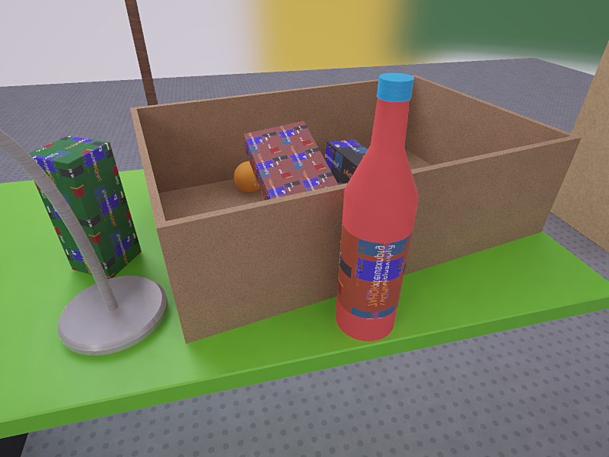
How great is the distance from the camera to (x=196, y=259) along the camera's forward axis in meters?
0.417

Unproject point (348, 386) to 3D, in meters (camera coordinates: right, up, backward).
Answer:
(0.143, -0.515, -1.280)

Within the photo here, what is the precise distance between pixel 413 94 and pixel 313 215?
570 millimetres

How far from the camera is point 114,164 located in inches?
21.05

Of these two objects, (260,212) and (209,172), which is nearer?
(260,212)

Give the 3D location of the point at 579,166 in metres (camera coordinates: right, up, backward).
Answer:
(1.367, 0.308, -1.951)

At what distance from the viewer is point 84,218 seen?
510 millimetres

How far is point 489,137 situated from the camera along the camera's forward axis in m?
0.717

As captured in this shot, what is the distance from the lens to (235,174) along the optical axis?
74.9cm

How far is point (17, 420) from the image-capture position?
0.401 m

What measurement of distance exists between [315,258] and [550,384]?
122.5 cm

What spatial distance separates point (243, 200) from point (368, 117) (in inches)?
13.61

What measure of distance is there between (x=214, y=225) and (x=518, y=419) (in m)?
1.228

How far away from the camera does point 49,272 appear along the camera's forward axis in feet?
1.912

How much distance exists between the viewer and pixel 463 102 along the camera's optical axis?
755 mm

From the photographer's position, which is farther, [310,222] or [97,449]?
[97,449]

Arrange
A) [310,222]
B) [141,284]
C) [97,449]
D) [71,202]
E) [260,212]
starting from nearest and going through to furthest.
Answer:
1. [260,212]
2. [310,222]
3. [71,202]
4. [141,284]
5. [97,449]

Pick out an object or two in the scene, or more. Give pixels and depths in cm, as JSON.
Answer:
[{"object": "bottle", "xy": [377, 220], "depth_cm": 38.1}, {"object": "box", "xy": [90, 202], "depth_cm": 50.7}]
